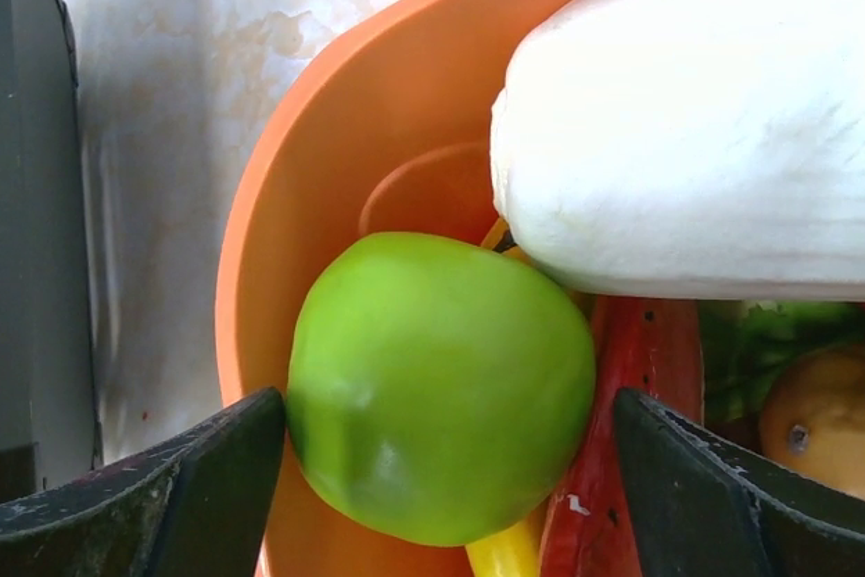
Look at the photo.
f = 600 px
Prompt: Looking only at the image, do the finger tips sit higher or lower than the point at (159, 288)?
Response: lower

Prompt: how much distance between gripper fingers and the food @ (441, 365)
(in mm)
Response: 26 millimeters

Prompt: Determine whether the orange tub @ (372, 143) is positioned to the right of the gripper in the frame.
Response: no

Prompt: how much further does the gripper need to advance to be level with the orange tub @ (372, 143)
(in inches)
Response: 2.5 inches

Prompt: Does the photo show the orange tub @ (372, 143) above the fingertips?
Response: yes

